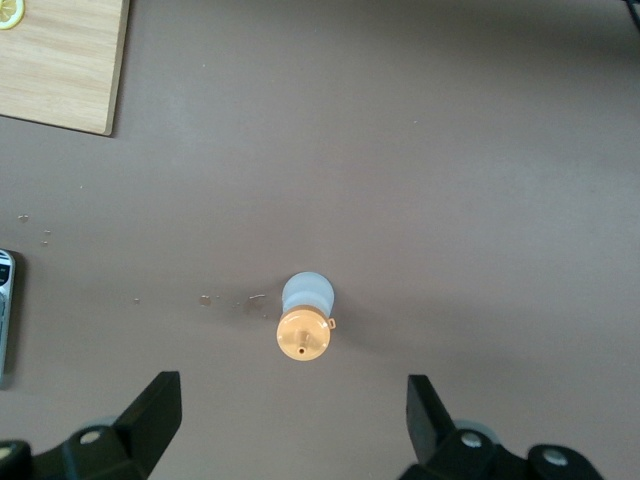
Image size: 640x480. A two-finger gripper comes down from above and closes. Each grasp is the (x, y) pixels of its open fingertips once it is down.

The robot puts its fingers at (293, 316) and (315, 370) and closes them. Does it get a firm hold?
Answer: Yes

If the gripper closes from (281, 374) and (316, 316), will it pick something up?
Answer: Yes

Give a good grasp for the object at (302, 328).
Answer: [[276, 323], [332, 347]]

